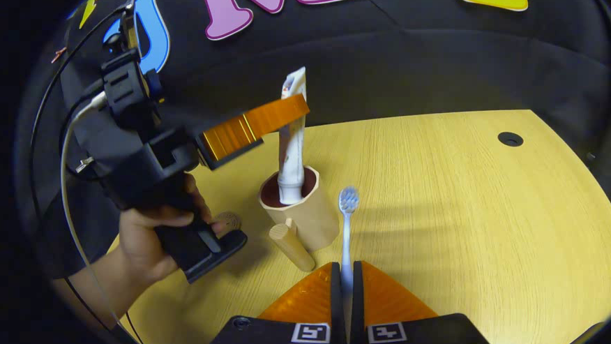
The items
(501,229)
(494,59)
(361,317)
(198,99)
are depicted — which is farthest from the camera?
(198,99)

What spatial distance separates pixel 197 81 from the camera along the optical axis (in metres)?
0.491

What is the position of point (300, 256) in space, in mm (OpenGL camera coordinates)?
(-8, -102, -226)

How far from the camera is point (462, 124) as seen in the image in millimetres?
380

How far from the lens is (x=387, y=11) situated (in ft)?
0.921

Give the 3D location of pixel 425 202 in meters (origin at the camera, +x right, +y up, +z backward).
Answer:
(0.165, -0.050, -0.277)

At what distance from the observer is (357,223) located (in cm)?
29.6

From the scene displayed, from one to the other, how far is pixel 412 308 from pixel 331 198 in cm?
28.3

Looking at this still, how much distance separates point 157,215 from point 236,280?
0.177 metres

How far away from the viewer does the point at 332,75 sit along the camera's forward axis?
428 millimetres

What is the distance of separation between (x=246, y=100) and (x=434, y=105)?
456mm

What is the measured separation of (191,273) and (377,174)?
31.8cm

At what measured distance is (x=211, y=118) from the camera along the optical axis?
612 mm

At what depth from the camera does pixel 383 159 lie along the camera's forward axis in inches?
15.23

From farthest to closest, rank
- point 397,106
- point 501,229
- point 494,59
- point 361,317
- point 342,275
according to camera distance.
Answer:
point 397,106, point 494,59, point 501,229, point 342,275, point 361,317

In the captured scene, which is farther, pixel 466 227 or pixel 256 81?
pixel 256 81

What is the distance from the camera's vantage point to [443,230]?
231 millimetres

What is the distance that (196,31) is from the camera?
361mm

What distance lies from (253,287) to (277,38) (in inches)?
19.15

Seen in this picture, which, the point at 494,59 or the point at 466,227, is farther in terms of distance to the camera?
the point at 494,59

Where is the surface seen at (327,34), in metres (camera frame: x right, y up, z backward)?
(0.030, 0.294, -0.349)

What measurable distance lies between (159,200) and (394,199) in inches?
11.61

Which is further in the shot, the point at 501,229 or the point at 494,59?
the point at 494,59
